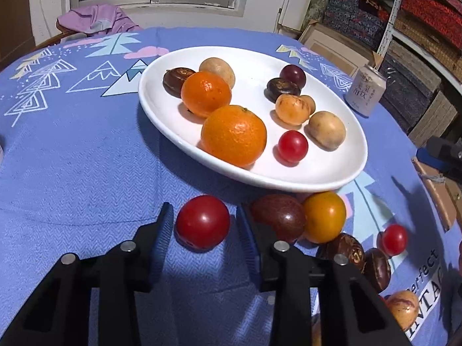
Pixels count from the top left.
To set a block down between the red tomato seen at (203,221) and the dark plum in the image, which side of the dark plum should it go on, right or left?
left
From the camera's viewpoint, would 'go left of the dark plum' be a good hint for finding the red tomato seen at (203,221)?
yes
